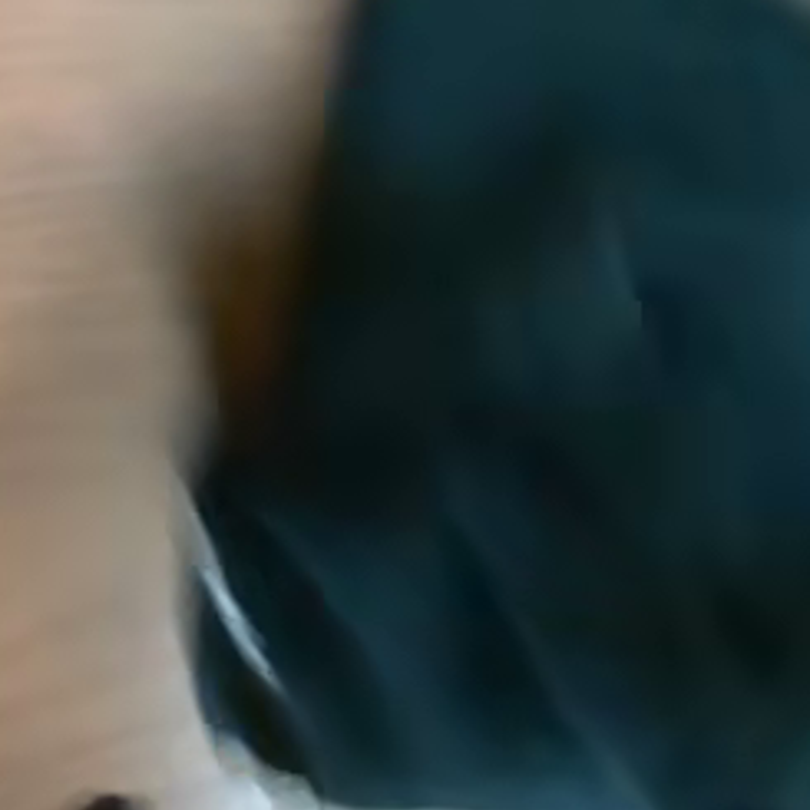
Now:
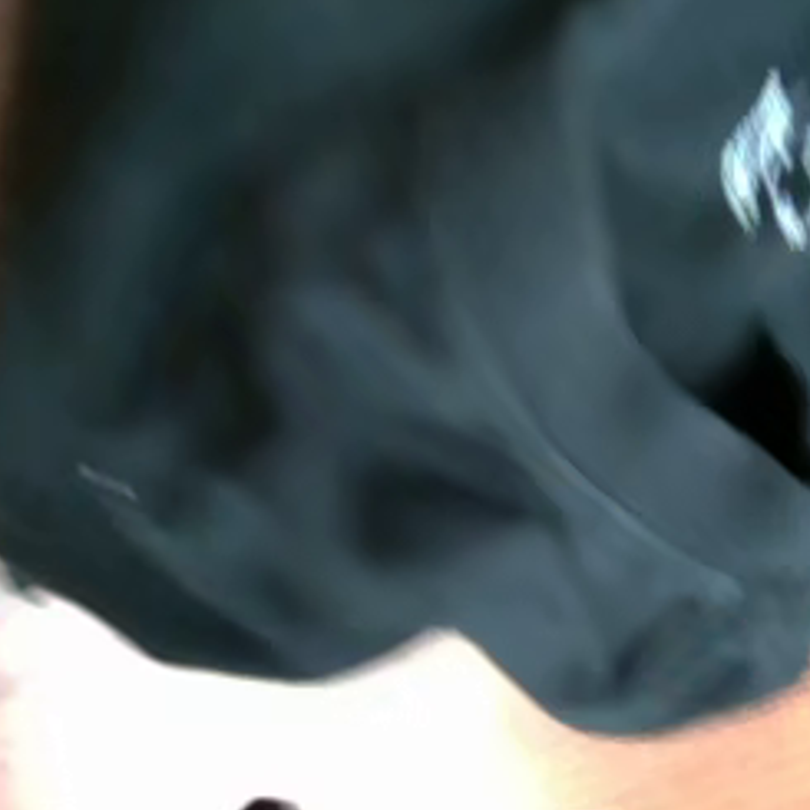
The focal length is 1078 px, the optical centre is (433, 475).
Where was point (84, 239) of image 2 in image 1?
[297, 494]
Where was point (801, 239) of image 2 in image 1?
out of view
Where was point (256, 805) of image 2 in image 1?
on the gripper
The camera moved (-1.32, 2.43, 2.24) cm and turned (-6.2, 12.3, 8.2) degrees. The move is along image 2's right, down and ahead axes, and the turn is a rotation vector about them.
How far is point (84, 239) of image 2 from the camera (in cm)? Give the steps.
Match in image 1: (297, 494)
Lens distortion: small
With the camera's turn undone = (297, 494) rotated by (6.2, -12.3, -8.2) degrees = (47, 413)
Shift in y = 413 - 239 = 174 px
Pixels from centre = 413 - 475 = -62 px
Depth = (focal length × move down - pixels from centre × move ahead) / shift = (1078 × 2.43 - (-62) × 2.24) / 174 = (2619.54 - (-138.88)) / 174 = 2758.42 / 174 = 15.9 cm
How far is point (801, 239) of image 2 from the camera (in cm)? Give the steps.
Match in image 1: out of view, so can't triangulate
Estimated depth ≈ 17.8 cm
